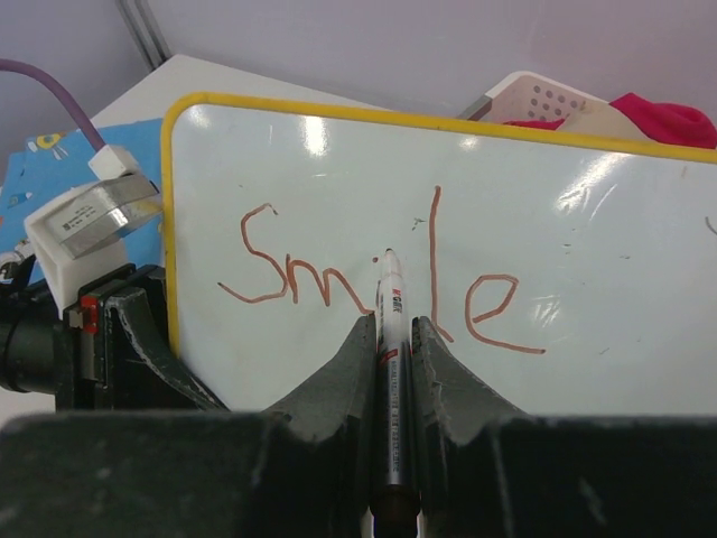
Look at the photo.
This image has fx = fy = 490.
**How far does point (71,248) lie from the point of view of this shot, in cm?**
25 cm

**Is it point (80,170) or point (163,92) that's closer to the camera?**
point (80,170)

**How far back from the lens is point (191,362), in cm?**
29 cm

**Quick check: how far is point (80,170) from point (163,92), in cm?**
18 cm

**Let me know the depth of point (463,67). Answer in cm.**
55 cm

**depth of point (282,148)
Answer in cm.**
24 cm

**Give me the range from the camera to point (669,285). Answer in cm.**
21 cm

